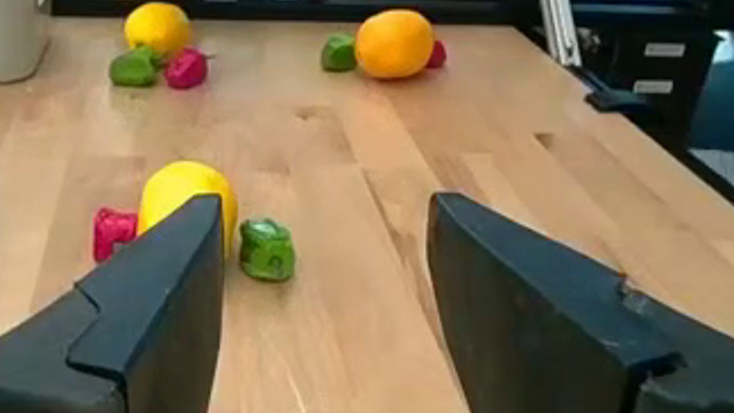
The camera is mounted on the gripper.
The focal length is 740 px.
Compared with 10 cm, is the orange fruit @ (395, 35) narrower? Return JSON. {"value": true}
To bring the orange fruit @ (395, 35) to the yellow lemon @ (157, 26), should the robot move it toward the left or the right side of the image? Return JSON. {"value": "left"}
